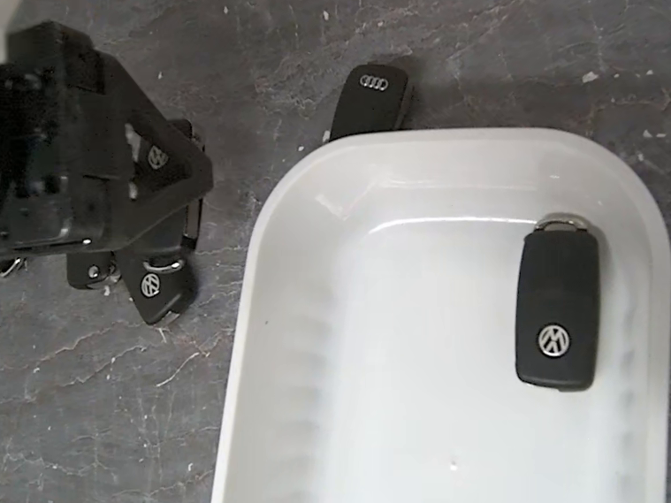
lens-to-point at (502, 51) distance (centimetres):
29.6
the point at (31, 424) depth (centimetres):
38.7
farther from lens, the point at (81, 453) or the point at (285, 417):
point at (81, 453)
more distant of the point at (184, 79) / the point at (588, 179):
point at (184, 79)
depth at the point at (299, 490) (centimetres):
28.4
